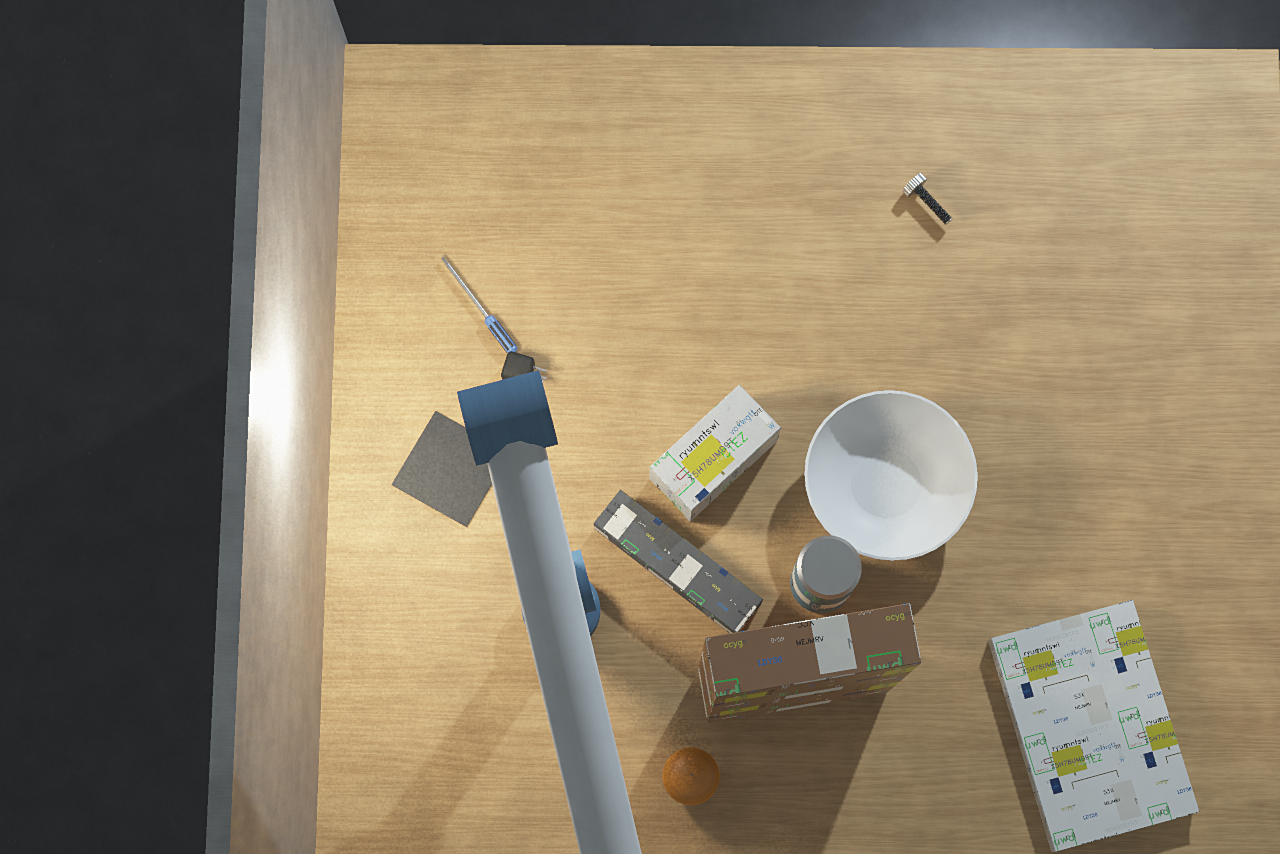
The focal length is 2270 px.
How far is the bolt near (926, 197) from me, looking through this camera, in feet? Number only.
8.2
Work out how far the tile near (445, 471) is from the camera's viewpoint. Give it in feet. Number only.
8.1
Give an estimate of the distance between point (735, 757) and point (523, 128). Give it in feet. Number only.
2.4
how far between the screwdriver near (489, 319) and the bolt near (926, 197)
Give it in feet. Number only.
1.6
